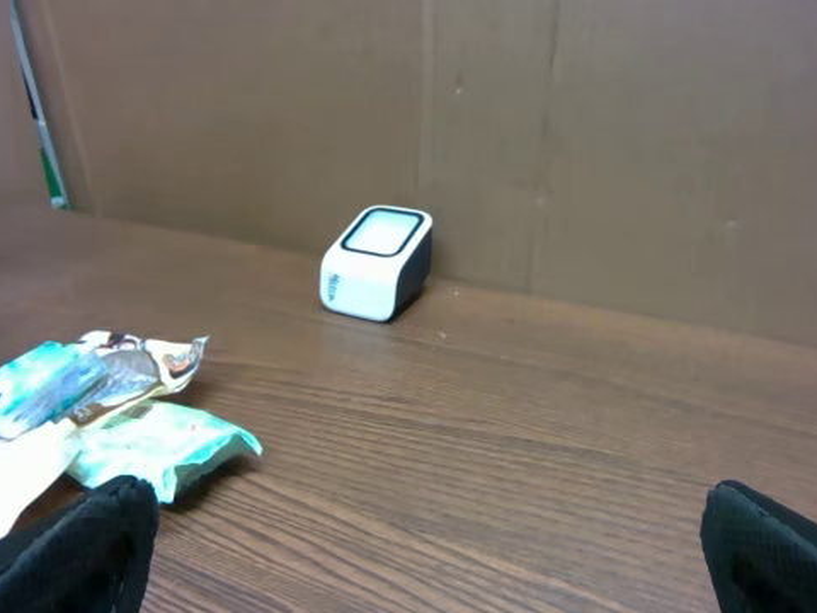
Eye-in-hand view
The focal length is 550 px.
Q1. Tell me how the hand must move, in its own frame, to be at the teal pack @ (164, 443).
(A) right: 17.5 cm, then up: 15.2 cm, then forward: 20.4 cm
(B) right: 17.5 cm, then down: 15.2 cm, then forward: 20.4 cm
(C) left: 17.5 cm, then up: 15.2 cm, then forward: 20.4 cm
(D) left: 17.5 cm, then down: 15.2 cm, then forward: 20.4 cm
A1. D

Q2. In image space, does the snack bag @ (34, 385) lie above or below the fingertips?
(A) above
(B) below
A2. A

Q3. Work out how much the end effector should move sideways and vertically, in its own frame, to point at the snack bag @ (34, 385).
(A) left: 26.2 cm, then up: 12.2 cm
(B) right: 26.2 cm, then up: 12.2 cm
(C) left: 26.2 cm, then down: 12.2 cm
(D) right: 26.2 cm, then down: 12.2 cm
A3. C

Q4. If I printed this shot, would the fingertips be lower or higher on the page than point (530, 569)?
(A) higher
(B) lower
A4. A

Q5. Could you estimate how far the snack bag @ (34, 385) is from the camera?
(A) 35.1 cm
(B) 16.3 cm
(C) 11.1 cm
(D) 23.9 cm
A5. A

